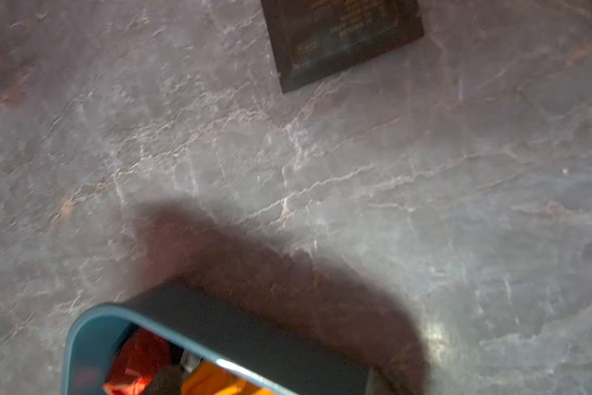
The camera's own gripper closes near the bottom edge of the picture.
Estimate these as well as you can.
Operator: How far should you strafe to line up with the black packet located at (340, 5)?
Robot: Right by 1.4 in.
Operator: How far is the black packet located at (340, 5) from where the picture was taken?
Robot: 6.5 in.
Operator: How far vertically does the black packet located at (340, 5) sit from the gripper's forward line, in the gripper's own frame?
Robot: Up by 4.3 in.
